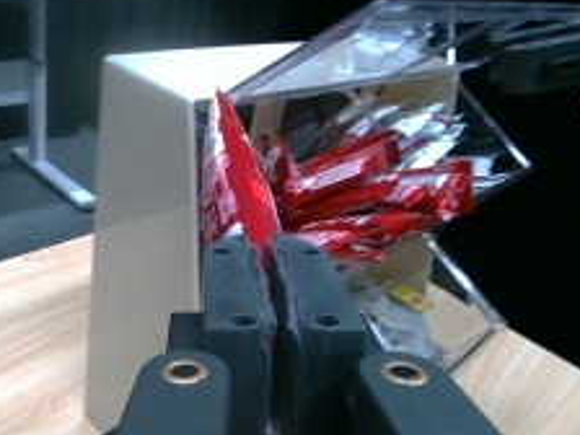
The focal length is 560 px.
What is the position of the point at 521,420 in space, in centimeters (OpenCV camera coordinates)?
(19.2, 17.2, 49.5)

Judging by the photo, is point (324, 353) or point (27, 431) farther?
point (27, 431)

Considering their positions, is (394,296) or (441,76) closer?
(441,76)

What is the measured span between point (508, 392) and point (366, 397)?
509 millimetres

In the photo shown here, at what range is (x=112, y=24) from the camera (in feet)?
7.308

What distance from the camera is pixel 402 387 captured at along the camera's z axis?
0.228ft

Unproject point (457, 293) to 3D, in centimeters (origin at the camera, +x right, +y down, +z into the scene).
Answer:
(13.2, 6.3, 47.6)

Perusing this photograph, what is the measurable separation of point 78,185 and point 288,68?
6.021ft

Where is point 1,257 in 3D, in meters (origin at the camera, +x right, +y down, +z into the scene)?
(-0.816, 0.111, 1.487)

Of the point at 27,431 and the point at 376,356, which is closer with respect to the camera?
the point at 376,356

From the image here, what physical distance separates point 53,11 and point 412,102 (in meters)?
1.990

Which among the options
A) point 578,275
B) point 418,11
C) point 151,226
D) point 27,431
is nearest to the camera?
point 418,11

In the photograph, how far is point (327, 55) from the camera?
0.219 m

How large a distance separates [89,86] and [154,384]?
243.1 cm

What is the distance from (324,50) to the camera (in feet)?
0.684

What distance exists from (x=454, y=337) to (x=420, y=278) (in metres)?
0.056

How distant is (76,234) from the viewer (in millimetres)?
1681

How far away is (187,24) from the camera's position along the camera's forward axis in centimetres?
249.3

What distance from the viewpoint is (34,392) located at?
14.89 inches

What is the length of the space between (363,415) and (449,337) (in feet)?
1.351

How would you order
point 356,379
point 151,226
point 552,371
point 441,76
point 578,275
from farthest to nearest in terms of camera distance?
point 578,275 > point 552,371 > point 441,76 > point 151,226 > point 356,379

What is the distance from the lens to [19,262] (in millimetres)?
499

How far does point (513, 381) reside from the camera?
53.9cm
